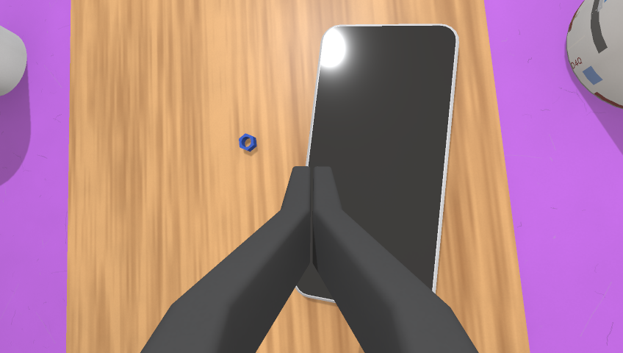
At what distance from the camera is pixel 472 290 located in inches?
6.47

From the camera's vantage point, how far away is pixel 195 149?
208 mm

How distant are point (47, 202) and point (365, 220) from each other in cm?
23.5

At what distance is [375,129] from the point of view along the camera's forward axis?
17.5cm

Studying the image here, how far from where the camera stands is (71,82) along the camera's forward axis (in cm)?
23.6

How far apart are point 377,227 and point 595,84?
0.127 metres

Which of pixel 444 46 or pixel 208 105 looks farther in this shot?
pixel 208 105

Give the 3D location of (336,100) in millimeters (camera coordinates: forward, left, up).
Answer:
(181, -15, 44)

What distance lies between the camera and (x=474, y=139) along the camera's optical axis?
17.0 cm

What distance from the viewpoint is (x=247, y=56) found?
8.09 inches

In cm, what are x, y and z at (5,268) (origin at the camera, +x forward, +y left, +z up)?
(23.7, 23.2, -7.0)

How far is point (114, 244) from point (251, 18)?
7.10 inches

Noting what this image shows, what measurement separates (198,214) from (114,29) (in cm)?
15.5

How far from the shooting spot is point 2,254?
0.239 m

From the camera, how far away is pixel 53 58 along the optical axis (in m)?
0.244

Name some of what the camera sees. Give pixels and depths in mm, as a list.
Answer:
- nut [243,140]: 198 mm
- phone [386,137]: 173 mm

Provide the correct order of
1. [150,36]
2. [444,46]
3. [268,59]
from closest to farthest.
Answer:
[444,46]
[268,59]
[150,36]

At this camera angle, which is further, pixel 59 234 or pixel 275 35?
pixel 59 234
